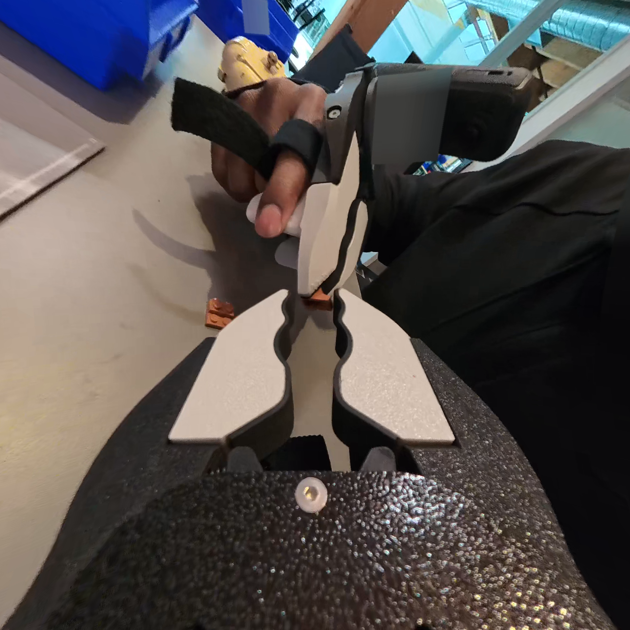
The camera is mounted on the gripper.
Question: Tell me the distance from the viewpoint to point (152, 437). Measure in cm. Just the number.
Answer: 6.2

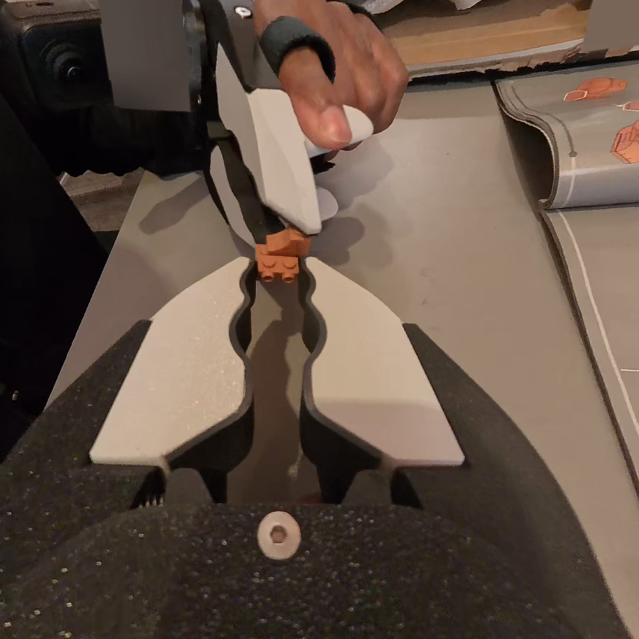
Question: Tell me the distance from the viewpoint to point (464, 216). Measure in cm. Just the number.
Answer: 22.5

